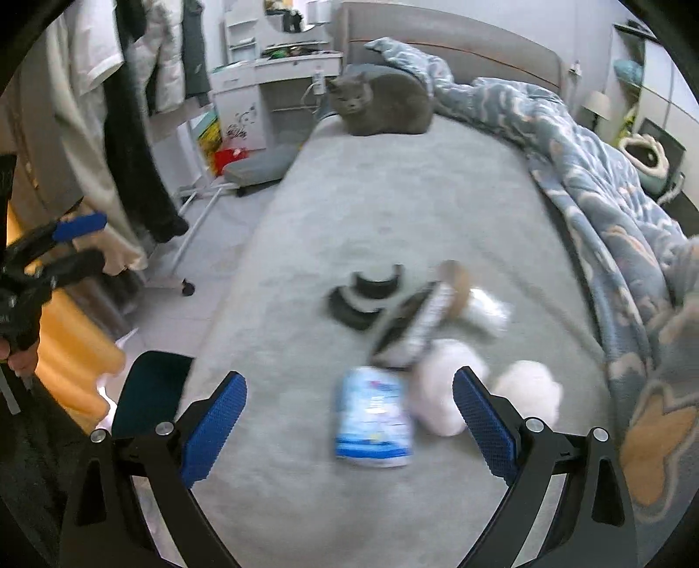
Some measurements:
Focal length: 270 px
I'm trying to tell which is farther from the camera, the spot at <573, 332> or the spot at <460, 79>.
=> That would be the spot at <460, 79>.
is the camera less than 40 centimeters away from the spot at <574, 342>
Yes or no?
=> Yes
Depth check: is the spot at <208, 303> in front of the spot at <397, 358> from the camera's point of view? Yes or no?
=> No
